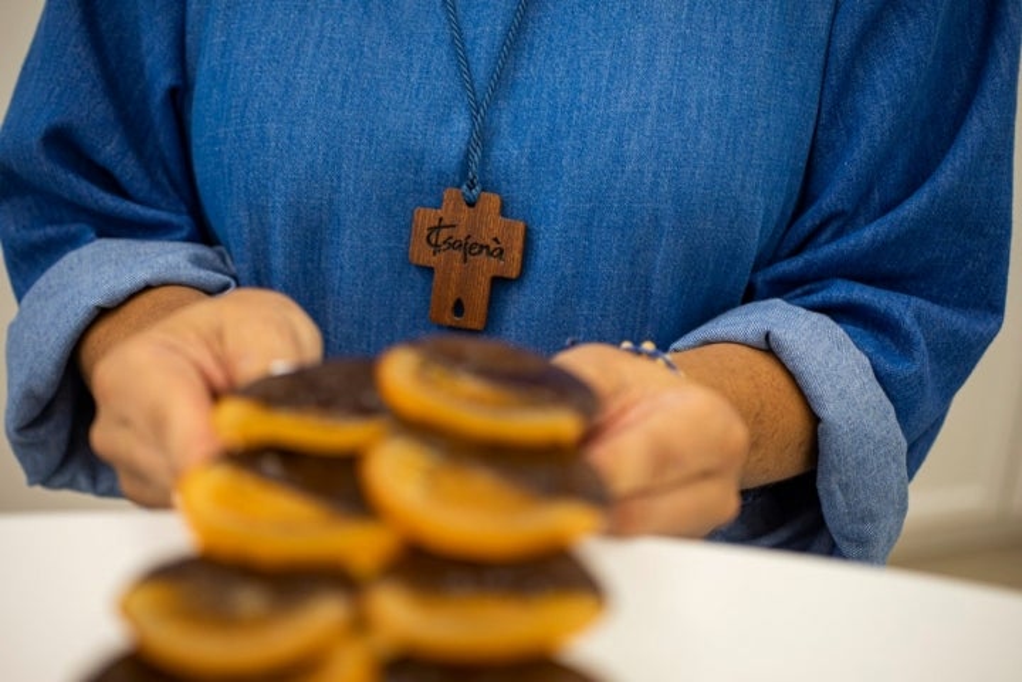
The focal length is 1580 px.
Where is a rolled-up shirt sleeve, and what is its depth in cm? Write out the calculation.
Position in the image: (57, 336)
Endpoints: (23, 466), (142, 242)
Size in the image = √((142 − 23)² + (466 − 242)²) = 254 px
Physical size ≈ 13.8 cm
Distance = focal length × physical size ÷ size in the image = 1580 × 13.8 ÷ 254 = 85.8 cm
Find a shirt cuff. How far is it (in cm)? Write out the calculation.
Position in the image: (842, 434)
Endpoints: (777, 300), (873, 561)
Size in the image = √((873 − 777)² + (561 − 300)²) = 278 px
Physical size ≈ 14.8 cm
Distance = focal length × physical size ÷ size in the image = 1580 × 14.8 ÷ 278 = 84.1 cm
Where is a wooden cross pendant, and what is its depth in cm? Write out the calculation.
Position in the image: (466, 255)
Endpoints: (457, 326), (480, 193)
Size in the image = √((480 − 457)² + (326 − 193)²) = 135 px
Physical size ≈ 7.2 cm
Distance = focal length × physical size ÷ size in the image = 1580 × 7.2 ÷ 135 = 84.3 cm
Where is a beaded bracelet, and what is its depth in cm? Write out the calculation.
Position in the image: (650, 353)
Endpoints: (622, 341), (680, 370)
Size in the image = √((680 − 622)² + (370 − 341)²) = 65 px
Physical size ≈ 2.9 cm
Distance = focal length × physical size ÷ size in the image = 1580 × 2.9 ÷ 65 = 70.5 cm
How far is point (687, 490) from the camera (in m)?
0.66
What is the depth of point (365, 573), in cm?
52.5
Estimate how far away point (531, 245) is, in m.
0.86
